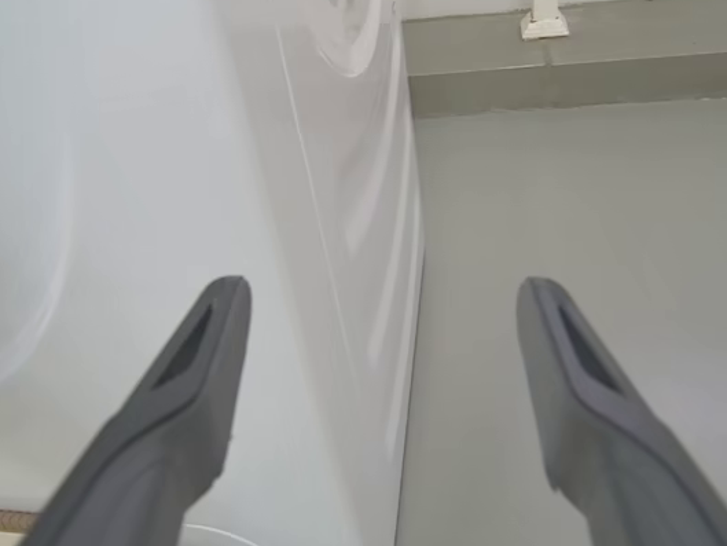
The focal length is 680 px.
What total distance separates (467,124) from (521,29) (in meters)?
0.189

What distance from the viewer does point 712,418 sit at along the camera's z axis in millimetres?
566

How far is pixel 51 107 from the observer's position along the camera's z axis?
25.2 cm

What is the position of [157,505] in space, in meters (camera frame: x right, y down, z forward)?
(-0.022, 0.025, 0.073)

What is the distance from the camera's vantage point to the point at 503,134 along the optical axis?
0.992 m

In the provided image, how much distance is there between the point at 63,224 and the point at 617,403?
0.815 feet

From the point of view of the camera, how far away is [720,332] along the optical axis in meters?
0.639

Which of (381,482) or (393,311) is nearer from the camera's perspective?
(381,482)

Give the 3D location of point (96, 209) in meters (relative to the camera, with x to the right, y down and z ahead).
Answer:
(-0.105, -0.025, 0.264)

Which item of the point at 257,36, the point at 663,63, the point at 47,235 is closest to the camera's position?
the point at 257,36

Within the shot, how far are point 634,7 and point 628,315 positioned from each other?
2.202ft

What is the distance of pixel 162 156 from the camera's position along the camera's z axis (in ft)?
0.800

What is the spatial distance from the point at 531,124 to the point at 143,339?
0.819m

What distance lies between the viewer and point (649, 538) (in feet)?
0.223

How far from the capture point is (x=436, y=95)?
3.358ft

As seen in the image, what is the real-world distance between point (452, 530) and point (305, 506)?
0.626ft

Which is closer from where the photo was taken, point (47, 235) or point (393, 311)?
point (47, 235)

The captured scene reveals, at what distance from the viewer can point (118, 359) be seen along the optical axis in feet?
1.045

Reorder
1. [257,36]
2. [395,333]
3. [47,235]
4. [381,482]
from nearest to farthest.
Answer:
[257,36] → [47,235] → [381,482] → [395,333]

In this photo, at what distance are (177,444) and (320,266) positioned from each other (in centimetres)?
24.3

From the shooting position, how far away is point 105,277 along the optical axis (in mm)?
287

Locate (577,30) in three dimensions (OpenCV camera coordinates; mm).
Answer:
(341, -388, 1060)
